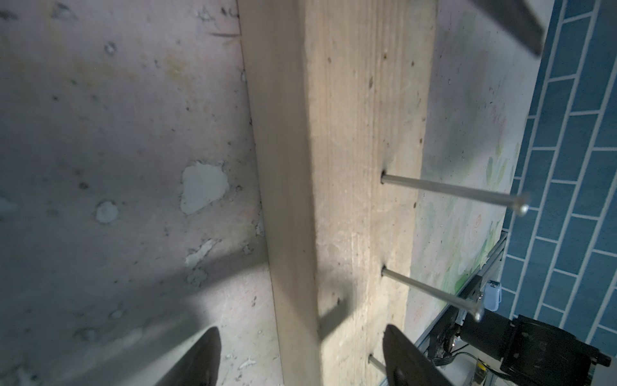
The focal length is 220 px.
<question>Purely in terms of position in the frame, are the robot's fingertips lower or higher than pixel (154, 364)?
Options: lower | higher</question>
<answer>higher</answer>
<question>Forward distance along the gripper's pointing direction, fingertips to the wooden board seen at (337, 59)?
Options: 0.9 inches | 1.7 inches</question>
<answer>0.9 inches</answer>
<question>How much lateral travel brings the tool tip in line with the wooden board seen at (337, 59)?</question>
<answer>0.5 inches to the right</answer>
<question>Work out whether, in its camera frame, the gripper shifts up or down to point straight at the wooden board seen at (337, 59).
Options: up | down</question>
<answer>up</answer>
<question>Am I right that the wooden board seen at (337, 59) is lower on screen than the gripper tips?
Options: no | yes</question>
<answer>no</answer>
